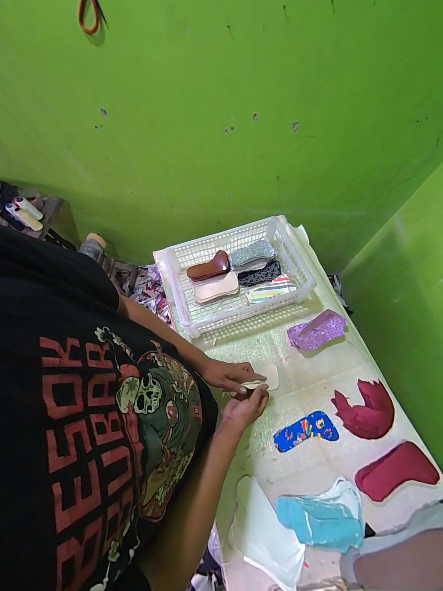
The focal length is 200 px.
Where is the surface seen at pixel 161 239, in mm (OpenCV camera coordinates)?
(-417, -388, 1395)

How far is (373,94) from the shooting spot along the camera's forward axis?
2.048 feet

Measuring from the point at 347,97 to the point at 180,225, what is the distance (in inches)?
35.69

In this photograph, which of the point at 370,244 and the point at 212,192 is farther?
the point at 370,244

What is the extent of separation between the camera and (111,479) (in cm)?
18.4

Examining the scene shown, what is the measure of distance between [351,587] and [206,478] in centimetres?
44.3

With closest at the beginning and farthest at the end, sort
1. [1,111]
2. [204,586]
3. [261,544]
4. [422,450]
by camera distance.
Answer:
[261,544] → [422,450] → [1,111] → [204,586]

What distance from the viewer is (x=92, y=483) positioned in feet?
0.557

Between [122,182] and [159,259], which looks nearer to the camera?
[159,259]

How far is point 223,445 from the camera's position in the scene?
1.397 feet

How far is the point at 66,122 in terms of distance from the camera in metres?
0.793

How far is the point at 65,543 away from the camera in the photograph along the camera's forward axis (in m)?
0.141

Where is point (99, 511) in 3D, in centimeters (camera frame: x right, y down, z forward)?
(-10.0, 17.8, 16.7)

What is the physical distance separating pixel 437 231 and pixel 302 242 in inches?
19.92

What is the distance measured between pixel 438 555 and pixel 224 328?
0.709m

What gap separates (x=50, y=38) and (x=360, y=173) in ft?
3.789

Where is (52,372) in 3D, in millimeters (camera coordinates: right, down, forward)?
(-152, 69, 181)

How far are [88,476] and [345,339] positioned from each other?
73.4 centimetres

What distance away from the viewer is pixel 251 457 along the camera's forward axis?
571 millimetres

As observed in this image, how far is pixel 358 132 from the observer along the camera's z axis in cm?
71.6

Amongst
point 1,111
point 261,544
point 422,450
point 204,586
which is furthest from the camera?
point 204,586

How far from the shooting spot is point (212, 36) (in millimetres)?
599

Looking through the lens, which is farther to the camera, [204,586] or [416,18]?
[204,586]
